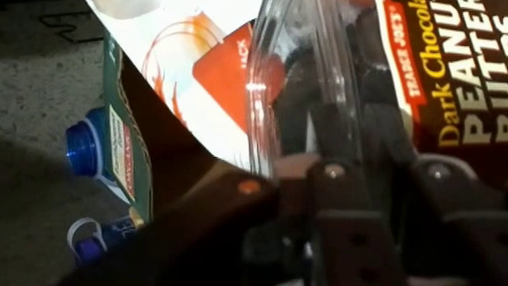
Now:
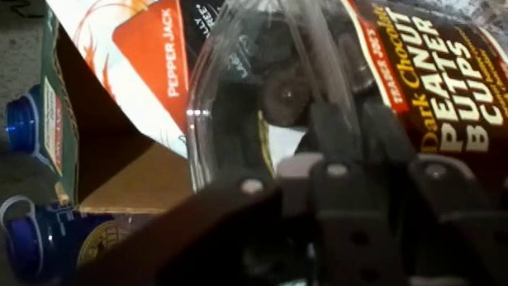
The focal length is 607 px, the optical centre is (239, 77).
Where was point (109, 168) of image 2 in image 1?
[179, 189]
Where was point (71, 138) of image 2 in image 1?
[143, 165]
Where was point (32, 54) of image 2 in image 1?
[80, 75]
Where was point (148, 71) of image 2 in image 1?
[229, 103]
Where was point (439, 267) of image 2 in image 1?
on the gripper
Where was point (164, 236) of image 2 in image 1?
on the gripper
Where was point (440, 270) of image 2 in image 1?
on the gripper
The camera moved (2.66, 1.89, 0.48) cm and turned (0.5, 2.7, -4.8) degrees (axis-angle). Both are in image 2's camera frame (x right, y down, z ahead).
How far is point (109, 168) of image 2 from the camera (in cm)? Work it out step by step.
In image 1: (179, 189)
Lens distortion: small
Without the rotation = (179, 189) rotated by (-0.5, -2.7, 4.8) degrees = (140, 189)
Disparity in x = 140 - 109 = 31 px
Pixels from centre = 140 - 239 = -99 px
Depth = (focal length * move right - pixels from centre * move ahead) / disparity = (607 * 2.66 - (-99) * 0.48) / 31 = (1614.62 - (-47.52)) / 31 = 1662.14 / 31 = 53.6 cm
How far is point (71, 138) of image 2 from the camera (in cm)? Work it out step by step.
In image 1: (143, 165)
Lens distortion: small
Without the rotation = (143, 165) rotated by (-0.5, -2.7, 4.8) degrees = (106, 162)
Disparity in x = 106 - 71 = 35 px
Pixels from centre = 106 - 239 = -133 px
Depth = (focal length * move right - pixels from centre * move ahead) / disparity = (607 * 2.66 - (-133) * 0.48) / 35 = (1614.62 - (-63.84)) / 35 = 1678.46 / 35 = 48.0 cm
